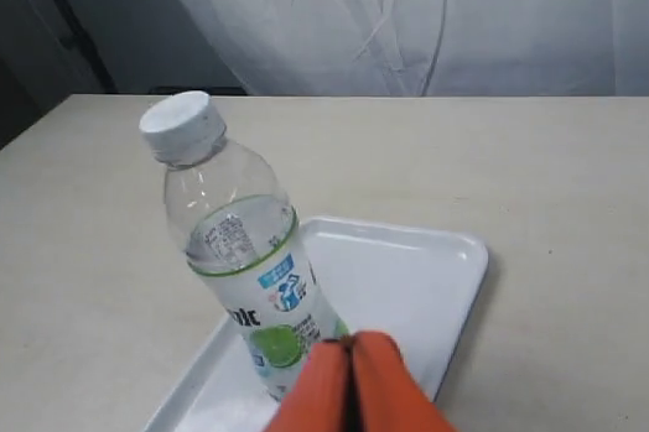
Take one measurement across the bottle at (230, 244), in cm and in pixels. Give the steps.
Real size ≈ 6.8 cm
Edge pixels: (191, 267), (293, 208)
Apparent size = √((293 - 191)² + (267 - 208)²) = 118 px
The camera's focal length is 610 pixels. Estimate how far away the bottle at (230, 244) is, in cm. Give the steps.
Distance from the camera = focal length · real size / apparent size = 610 · 6.8 / 118 = 35.2 cm
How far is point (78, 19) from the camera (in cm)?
105.7
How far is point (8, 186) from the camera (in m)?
0.837
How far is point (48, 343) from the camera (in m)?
0.570
